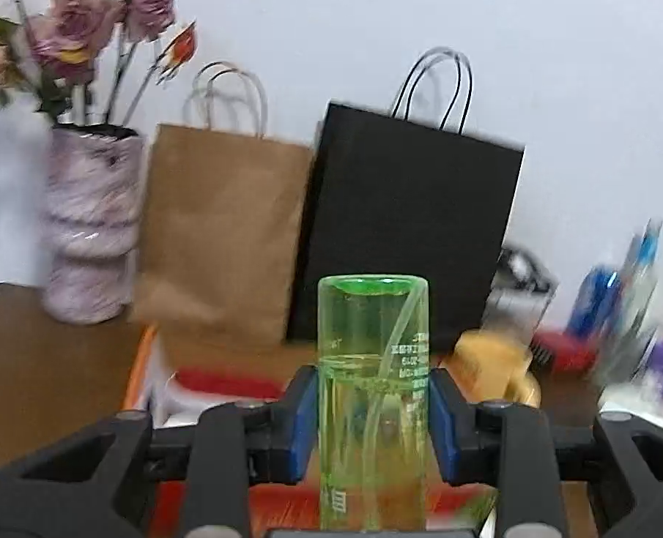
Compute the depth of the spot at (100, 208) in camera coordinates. 59.8 cm.
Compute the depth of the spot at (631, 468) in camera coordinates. 7.2 cm.
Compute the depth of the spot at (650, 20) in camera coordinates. 73.4 cm.
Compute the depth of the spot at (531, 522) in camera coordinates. 6.3 cm.
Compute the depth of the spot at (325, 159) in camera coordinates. 64.3 cm.
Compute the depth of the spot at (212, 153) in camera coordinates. 66.8 cm.
